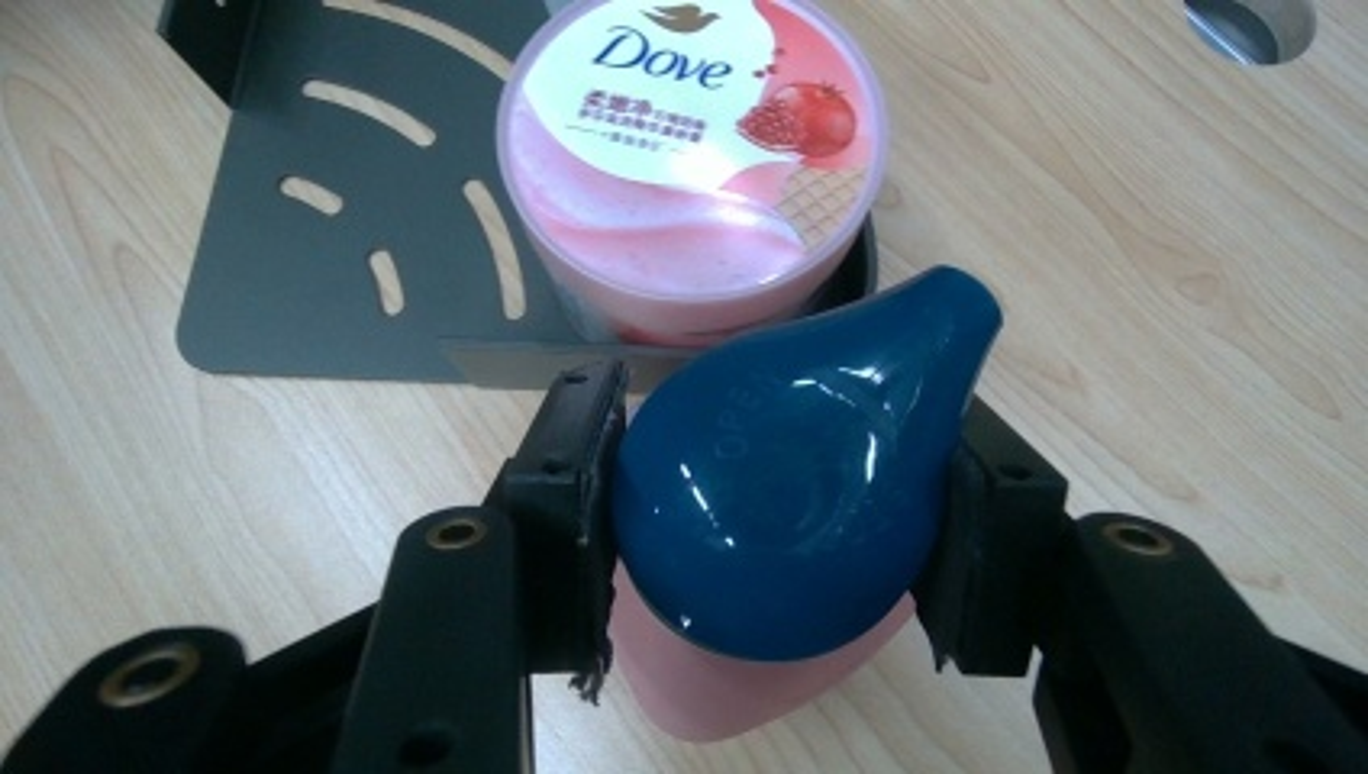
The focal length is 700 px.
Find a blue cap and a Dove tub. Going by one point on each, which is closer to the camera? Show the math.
Blue cap: at (798, 485), depth ≈ 8.1 cm
Dove tub: at (692, 153), depth ≈ 16.9 cm
Compare the depths: 8.1 < 16.9
Closer to the camera: blue cap
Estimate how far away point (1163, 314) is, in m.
0.24
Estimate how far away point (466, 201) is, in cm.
24.6
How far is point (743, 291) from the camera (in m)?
0.16
